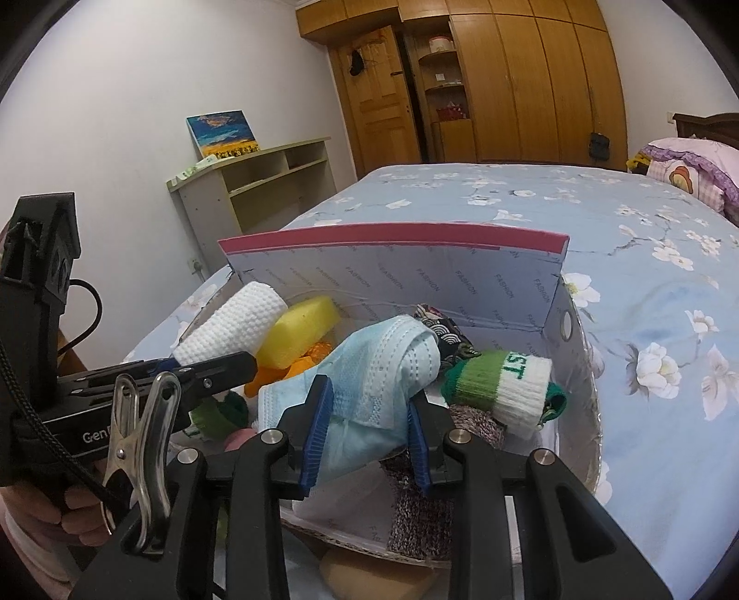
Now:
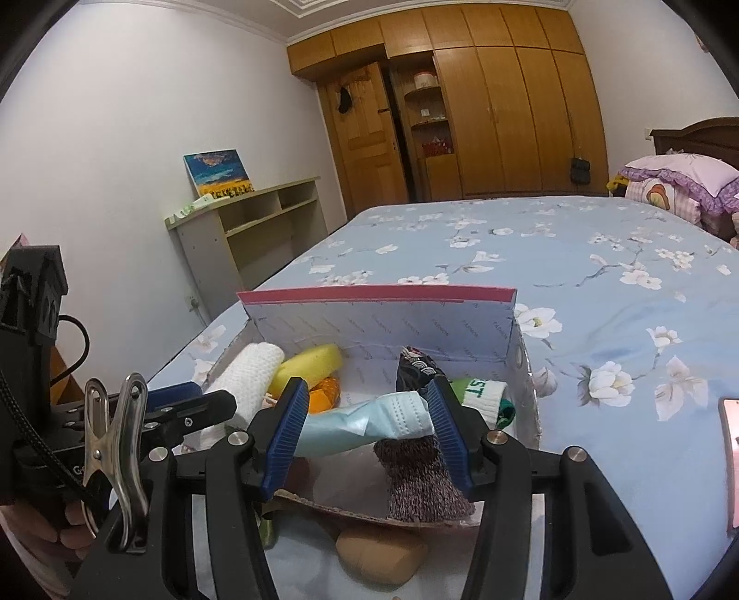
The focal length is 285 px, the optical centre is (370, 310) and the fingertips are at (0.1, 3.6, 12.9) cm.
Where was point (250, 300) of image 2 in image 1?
[232, 248]
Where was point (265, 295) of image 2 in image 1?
[250, 241]
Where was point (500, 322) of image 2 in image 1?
[543, 279]
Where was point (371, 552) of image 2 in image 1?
[363, 587]
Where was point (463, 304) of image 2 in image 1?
[499, 253]
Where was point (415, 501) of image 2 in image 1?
[431, 530]
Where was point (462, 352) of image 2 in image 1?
[490, 316]
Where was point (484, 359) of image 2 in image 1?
[517, 327]
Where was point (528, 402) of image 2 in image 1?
[582, 388]
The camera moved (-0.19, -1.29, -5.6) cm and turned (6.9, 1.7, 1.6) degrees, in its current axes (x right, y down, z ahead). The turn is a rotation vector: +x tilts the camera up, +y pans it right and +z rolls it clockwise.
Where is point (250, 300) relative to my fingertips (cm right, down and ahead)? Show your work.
Same point in image 1: (232, 248)
Lens distortion: too large to triangulate
Depth by eye ~ 28.8 cm
Right of the camera ~ -12.9 cm
Down from the camera ~ -1.1 cm
From the fingertips = (right, down, depth) - fingertips = (-12.9, -1.1, 28.8) - (0.1, 3.6, 12.9) = (-13.0, -4.7, 15.9) cm
Between the fingers? no
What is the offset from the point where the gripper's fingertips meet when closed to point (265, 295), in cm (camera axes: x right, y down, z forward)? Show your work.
Same point in image 1: (250, 241)
Lens distortion: too large to triangulate
Depth by eye ~ 27.8 cm
Right of the camera ~ -10.7 cm
Down from the camera ~ -1.5 cm
From the fingertips = (right, down, depth) - fingertips = (-10.7, -1.5, 27.8) - (0.1, 3.6, 12.9) = (-10.8, -5.1, 14.9) cm
Between the fingers? no
